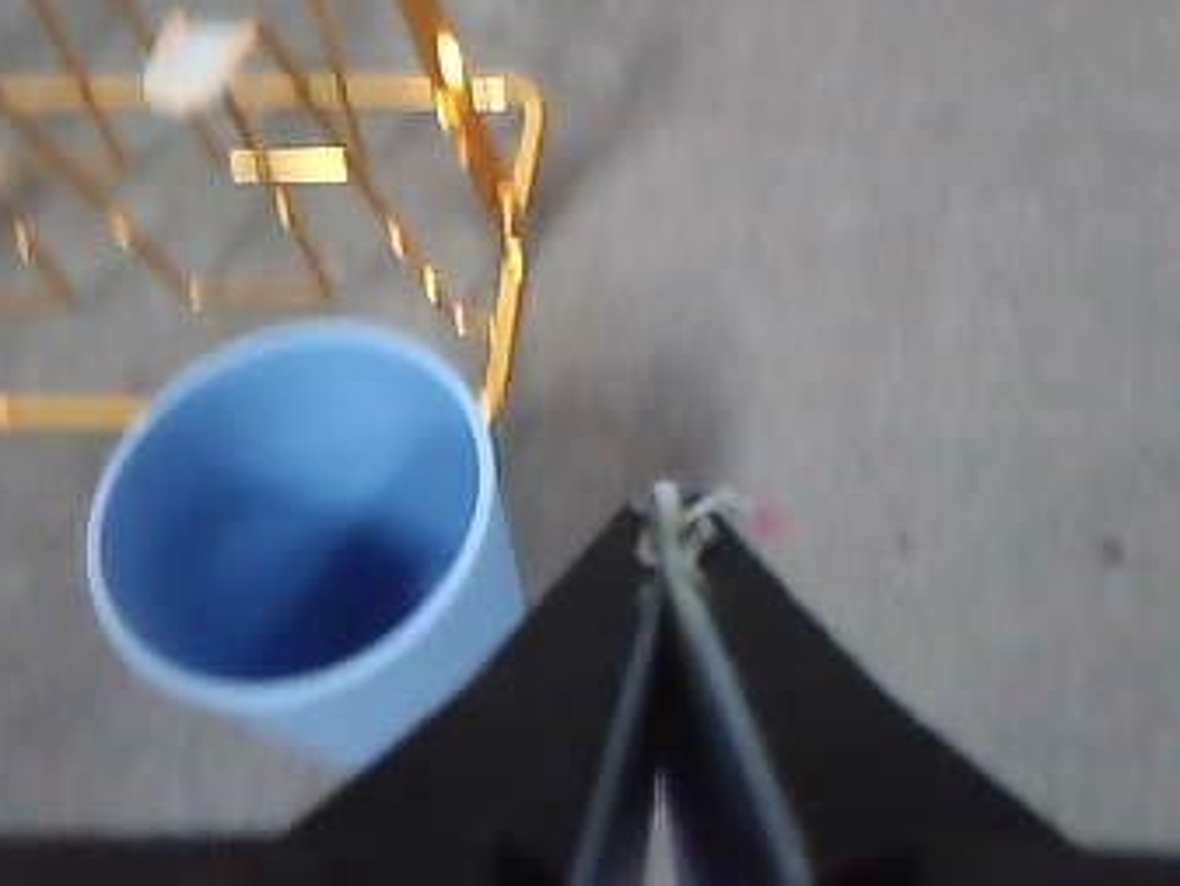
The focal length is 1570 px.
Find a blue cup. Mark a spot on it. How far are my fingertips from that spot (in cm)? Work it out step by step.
Where the fingertips would meet: at (681, 541), depth ≈ 13.4 cm
Blue cup: at (299, 555), depth ≈ 39.1 cm
Ahead = object depth - fingertip depth = 39.1 - 13.4 = 25.7 cm
Right of the fingertips ≈ -9.5 cm
Down from the fingertips ≈ 5.3 cm
Distance = √(ahead² + right² + down²) = √(25.7² + (-9.5)² + 5.3²) = 27.9 cm
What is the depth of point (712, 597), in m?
0.11
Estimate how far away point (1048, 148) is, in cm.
47.7
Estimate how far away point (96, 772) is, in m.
0.40
